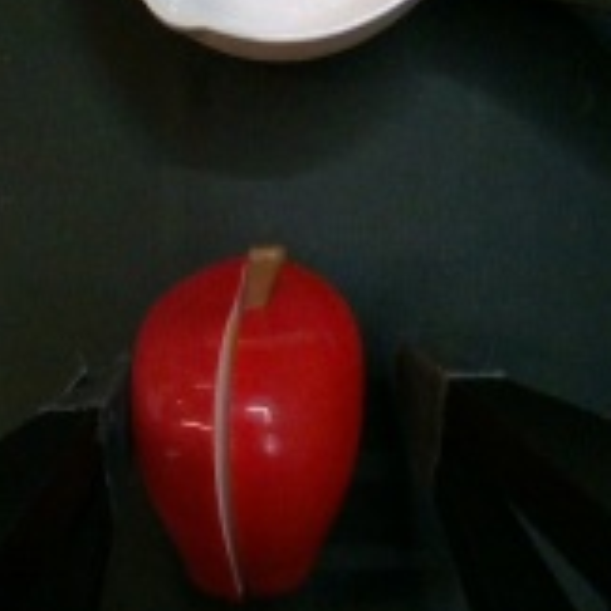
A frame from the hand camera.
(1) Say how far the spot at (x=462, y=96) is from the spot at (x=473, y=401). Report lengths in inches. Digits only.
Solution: 2.9
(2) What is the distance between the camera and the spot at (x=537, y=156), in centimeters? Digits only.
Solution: 16.1
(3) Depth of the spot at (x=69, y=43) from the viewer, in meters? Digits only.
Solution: 0.156
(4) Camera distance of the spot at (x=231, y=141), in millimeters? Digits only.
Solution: 157
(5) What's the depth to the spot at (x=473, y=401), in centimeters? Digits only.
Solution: 11.2
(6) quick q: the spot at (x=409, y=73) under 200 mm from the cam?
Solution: Yes.
